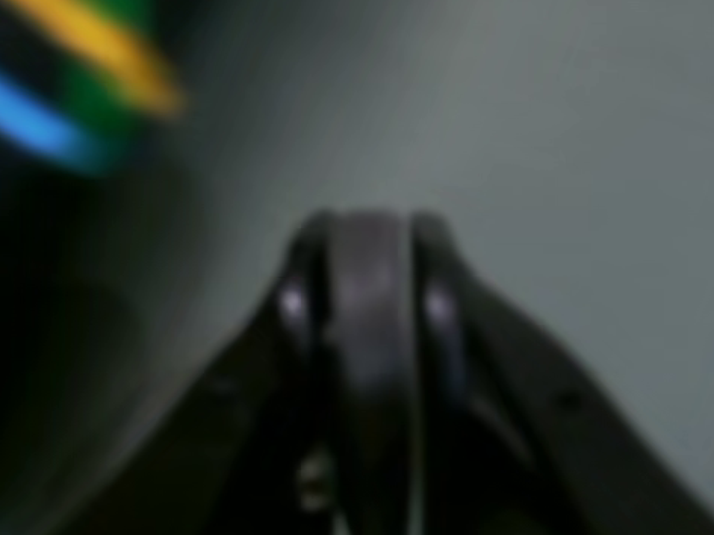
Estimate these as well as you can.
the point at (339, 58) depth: 0.168 m
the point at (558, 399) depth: 0.081 m
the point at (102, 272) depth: 0.167 m
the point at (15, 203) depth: 0.132 m
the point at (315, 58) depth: 0.168 m
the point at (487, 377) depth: 0.087 m
